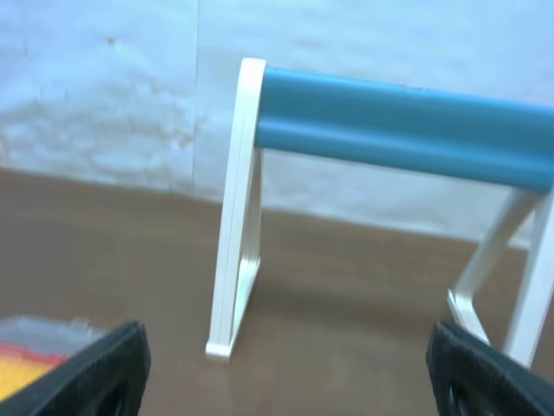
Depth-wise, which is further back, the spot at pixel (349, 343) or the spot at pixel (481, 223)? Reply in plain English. I'd go with the spot at pixel (481, 223).
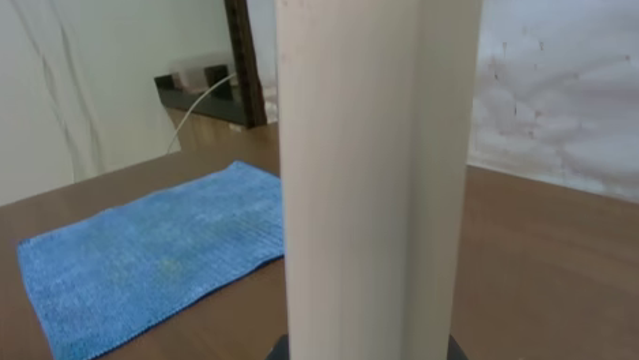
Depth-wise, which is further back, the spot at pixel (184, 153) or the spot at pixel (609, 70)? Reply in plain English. I'd go with the spot at pixel (184, 153).
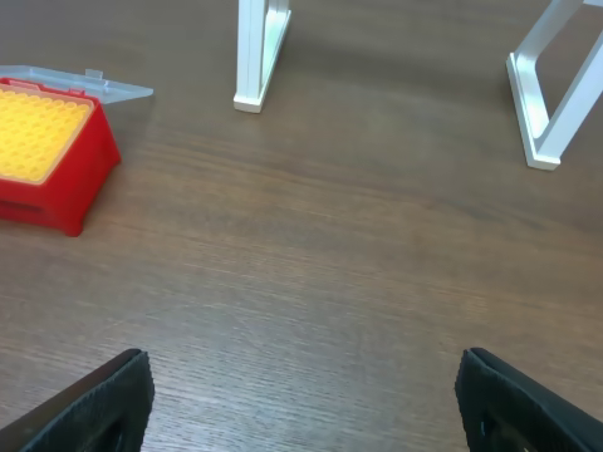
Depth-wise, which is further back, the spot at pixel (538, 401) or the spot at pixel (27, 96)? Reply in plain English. I'd go with the spot at pixel (27, 96).
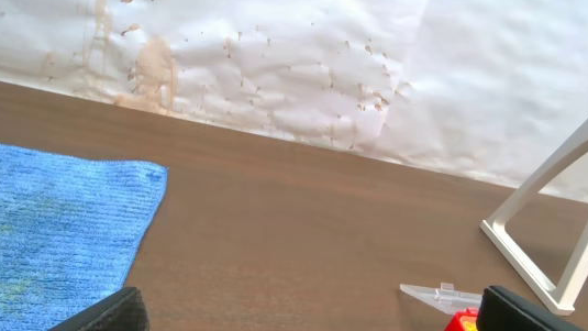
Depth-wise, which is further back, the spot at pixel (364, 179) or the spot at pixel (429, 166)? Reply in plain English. I'd go with the spot at pixel (429, 166).
